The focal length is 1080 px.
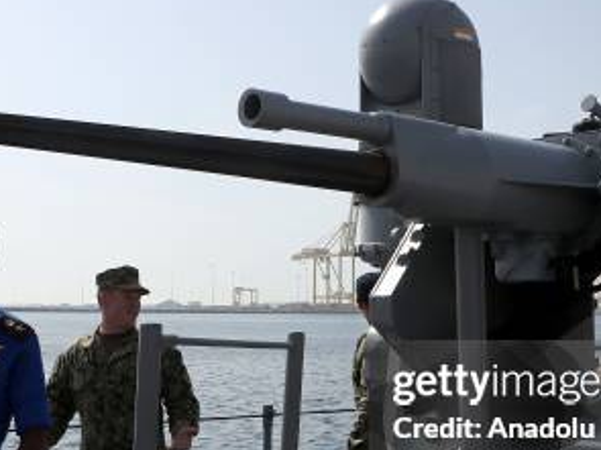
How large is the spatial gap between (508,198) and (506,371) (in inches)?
24.3

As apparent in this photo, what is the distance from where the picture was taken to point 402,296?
2.82m

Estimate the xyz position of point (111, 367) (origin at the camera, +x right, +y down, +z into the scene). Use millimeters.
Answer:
(-749, 564, 4233)

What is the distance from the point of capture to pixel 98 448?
163 inches

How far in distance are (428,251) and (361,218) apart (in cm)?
81

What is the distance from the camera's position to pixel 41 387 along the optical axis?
318 centimetres

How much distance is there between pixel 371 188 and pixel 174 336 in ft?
4.17

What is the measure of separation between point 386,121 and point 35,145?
28.9 inches

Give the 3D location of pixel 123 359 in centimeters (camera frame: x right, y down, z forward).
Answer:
(-70, 53, 426)

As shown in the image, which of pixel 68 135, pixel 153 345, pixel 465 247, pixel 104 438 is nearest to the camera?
pixel 68 135

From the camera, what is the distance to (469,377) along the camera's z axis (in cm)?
265

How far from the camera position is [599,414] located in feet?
9.46

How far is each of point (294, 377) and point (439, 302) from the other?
1231mm

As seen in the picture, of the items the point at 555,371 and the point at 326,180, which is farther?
the point at 555,371

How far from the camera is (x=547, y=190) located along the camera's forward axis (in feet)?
8.31

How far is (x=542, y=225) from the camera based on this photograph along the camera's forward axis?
2.57 m

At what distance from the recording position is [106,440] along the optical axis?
163 inches

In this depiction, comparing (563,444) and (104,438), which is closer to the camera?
(563,444)

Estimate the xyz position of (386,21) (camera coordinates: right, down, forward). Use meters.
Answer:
(0.26, -0.62, 3.32)

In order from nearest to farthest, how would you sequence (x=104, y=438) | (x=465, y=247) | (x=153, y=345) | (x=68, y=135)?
1. (x=68, y=135)
2. (x=465, y=247)
3. (x=153, y=345)
4. (x=104, y=438)

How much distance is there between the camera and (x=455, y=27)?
3310 millimetres

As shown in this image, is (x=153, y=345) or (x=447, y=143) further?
(x=153, y=345)

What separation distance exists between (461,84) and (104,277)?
5.76 feet
